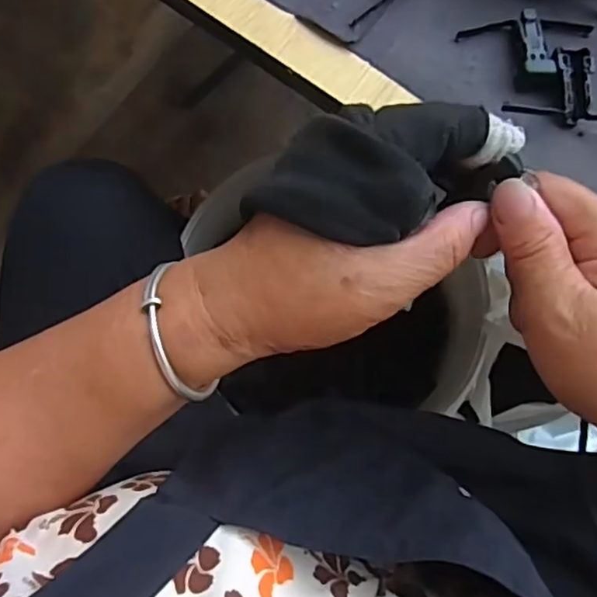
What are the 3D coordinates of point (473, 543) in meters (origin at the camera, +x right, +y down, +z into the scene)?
(0.064, 0.089, 0.242)

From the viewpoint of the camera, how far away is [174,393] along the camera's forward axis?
0.256 m

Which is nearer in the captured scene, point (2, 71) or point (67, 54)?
point (2, 71)

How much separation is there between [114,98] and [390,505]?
768 millimetres

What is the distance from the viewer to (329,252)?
0.219 meters

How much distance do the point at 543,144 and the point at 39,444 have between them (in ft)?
1.020

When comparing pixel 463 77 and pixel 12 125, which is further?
pixel 12 125

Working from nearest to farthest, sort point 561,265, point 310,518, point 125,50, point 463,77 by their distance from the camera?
point 561,265 → point 310,518 → point 463,77 → point 125,50

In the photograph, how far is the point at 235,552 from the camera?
24.4 cm

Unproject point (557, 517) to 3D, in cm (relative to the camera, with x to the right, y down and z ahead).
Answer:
(17.4, 14.5, 44.3)

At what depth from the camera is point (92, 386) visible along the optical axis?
24.7 cm

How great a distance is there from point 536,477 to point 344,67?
0.315 metres

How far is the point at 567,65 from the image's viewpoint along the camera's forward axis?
14.35 inches

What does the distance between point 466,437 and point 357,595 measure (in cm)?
26.1

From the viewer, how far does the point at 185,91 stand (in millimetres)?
920

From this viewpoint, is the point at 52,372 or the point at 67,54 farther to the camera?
the point at 67,54

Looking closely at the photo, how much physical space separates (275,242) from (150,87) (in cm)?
76.0

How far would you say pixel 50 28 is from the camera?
0.686 meters

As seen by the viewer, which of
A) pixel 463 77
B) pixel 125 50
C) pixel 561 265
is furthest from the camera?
pixel 125 50

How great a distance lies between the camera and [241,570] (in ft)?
0.781

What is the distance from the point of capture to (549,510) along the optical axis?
0.447 m

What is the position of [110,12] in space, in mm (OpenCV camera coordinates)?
(-238, -362, 748)

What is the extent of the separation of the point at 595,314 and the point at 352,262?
0.286ft
